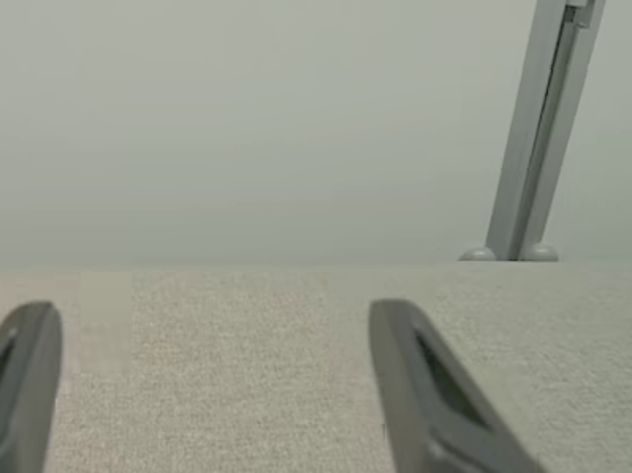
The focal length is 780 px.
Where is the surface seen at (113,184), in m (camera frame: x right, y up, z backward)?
(-0.198, 0.052, -0.750)

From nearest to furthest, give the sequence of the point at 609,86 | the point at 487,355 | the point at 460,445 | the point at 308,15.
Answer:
1. the point at 460,445
2. the point at 487,355
3. the point at 308,15
4. the point at 609,86

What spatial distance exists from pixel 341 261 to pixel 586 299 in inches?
14.91

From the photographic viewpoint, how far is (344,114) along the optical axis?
763 millimetres

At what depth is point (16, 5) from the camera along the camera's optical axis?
666 mm

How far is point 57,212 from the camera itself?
2.462ft

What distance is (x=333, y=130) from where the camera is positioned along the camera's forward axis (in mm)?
767

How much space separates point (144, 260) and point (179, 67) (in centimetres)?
19.8

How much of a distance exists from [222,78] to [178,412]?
1.488 feet

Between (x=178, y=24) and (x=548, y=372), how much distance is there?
46.9 centimetres

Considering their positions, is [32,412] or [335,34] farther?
[335,34]

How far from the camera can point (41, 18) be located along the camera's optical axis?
67.5 centimetres

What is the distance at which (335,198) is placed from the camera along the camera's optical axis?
2.620 ft

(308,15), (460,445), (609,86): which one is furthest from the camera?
(609,86)

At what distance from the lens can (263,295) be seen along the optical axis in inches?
17.79

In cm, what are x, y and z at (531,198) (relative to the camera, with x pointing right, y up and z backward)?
(22.8, 4.0, -85.0)

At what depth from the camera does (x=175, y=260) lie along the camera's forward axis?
30.88 inches

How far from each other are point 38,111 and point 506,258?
0.513 meters

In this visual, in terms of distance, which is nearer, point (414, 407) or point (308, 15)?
point (414, 407)

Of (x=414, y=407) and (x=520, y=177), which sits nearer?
(x=414, y=407)

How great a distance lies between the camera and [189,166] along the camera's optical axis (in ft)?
2.479

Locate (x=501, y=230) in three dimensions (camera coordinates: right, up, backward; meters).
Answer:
(0.199, 0.007, -0.856)

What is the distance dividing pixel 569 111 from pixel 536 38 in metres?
0.089
